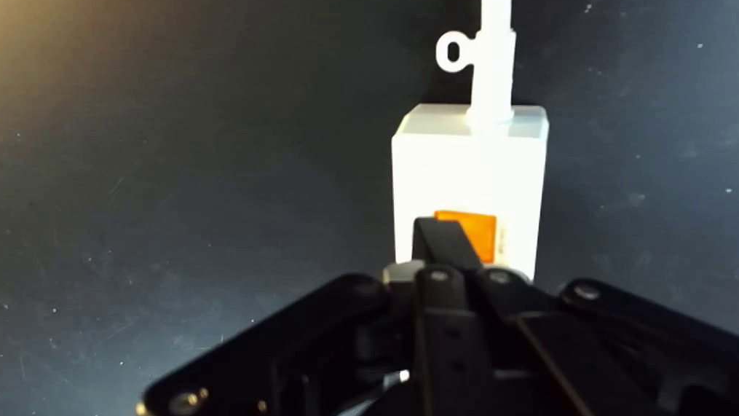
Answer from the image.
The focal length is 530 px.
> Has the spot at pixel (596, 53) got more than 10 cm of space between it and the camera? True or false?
true
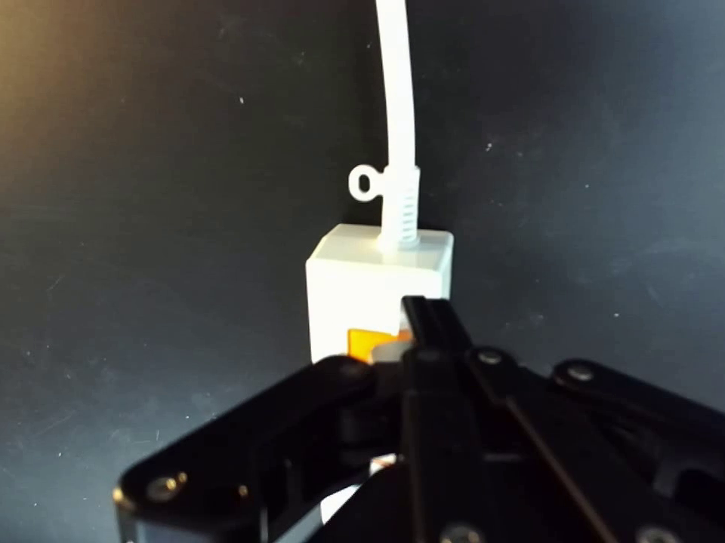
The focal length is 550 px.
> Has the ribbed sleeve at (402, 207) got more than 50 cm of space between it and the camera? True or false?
false
